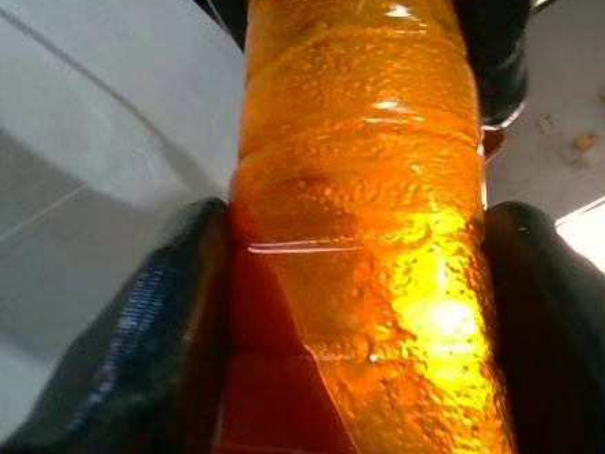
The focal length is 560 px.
- What's the z-distance of pixel x=146, y=182 from the camera? I need it in inches.
= 9.3
- Distance from pixel x=53, y=101 to pixel x=222, y=318? I need it in inches.
= 6.4
- Let me know the depth of pixel x=283, y=111. I need it in inches.
= 3.5
